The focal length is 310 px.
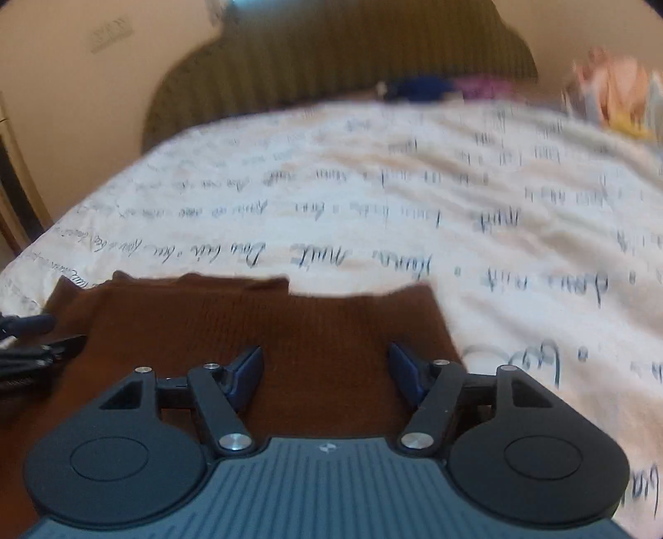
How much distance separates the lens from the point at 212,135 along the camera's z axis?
56.7 centimetres

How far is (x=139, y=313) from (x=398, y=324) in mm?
152

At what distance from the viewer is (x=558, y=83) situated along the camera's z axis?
1.173 m

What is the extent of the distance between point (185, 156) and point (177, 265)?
13.79 inches

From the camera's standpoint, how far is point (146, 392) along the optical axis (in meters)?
0.070

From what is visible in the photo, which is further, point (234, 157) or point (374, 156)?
point (234, 157)

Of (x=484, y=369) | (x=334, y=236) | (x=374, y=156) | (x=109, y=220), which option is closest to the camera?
(x=484, y=369)

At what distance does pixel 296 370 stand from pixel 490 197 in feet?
0.695

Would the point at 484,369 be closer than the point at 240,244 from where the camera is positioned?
Yes

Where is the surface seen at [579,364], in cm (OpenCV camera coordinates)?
(12.3, 4.1, 11.1)

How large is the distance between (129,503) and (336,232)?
229mm

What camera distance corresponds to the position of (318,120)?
17.73 inches

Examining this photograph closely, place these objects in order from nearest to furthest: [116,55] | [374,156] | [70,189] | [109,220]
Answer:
[374,156] → [109,220] → [116,55] → [70,189]

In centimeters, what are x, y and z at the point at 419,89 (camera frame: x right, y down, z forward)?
(26.4, -55.3, 75.0)

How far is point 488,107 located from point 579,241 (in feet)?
1.174

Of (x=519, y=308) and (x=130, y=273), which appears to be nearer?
(x=519, y=308)

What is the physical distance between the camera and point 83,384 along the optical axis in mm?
139

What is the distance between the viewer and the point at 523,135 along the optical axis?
1.036ft

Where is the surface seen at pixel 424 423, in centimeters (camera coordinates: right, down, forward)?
(2.2, 3.3, 6.4)

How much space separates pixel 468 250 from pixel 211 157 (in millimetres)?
441

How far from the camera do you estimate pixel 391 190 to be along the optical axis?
0.933 ft

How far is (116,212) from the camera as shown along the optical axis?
1.304 ft

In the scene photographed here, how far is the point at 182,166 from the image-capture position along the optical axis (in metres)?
0.473
